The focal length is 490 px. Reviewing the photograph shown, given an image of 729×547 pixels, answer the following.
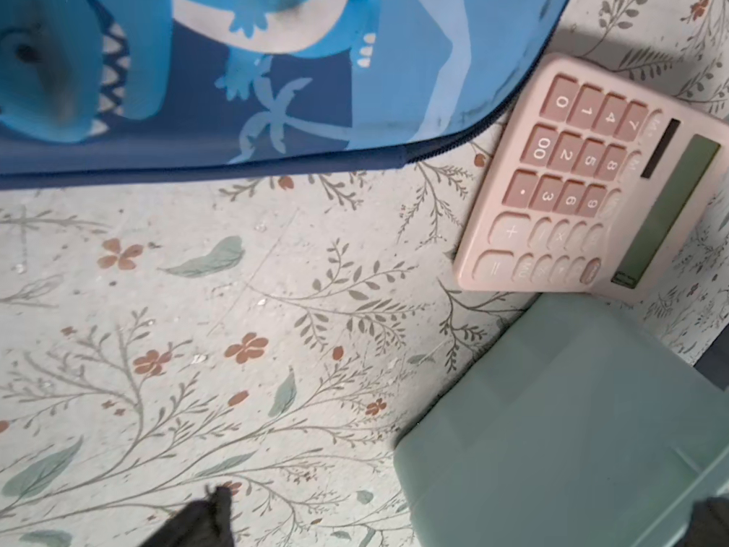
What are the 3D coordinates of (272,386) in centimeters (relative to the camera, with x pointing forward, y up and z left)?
(24.8, -5.0, 4.1)

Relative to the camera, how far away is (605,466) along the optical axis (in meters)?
0.237

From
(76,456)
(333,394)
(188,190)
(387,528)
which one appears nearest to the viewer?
(188,190)

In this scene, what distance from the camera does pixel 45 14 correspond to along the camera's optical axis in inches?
3.92

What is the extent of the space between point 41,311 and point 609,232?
0.847ft

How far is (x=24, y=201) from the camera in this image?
0.513ft

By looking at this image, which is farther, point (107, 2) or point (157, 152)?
point (157, 152)

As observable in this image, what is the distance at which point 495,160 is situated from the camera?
21.5cm

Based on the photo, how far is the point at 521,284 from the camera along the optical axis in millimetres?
261

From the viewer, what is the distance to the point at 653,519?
0.211 m

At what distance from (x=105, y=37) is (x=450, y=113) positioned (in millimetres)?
97

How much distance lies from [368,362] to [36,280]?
0.151 m

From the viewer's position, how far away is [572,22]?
19.9cm

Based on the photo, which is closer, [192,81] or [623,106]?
[192,81]

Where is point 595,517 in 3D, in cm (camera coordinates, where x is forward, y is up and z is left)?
(23.1, -11.4, -11.6)

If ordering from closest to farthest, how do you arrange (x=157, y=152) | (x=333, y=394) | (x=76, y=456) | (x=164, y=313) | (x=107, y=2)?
1. (x=107, y=2)
2. (x=157, y=152)
3. (x=164, y=313)
4. (x=76, y=456)
5. (x=333, y=394)

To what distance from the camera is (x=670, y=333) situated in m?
0.493

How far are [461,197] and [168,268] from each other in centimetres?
12.7

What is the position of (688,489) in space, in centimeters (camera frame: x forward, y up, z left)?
(20.5, -9.3, -14.9)

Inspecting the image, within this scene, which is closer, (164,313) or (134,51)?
(134,51)

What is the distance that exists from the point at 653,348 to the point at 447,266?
125 mm

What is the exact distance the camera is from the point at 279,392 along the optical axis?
0.254 metres

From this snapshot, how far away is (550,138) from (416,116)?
0.294ft
